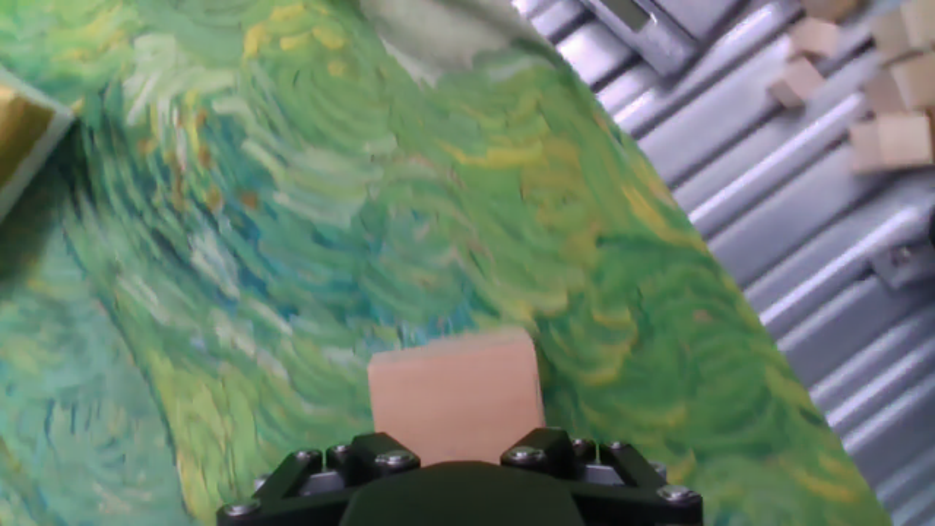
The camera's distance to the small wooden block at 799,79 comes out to forty centimetres.
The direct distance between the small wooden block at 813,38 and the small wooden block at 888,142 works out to eight centimetres.
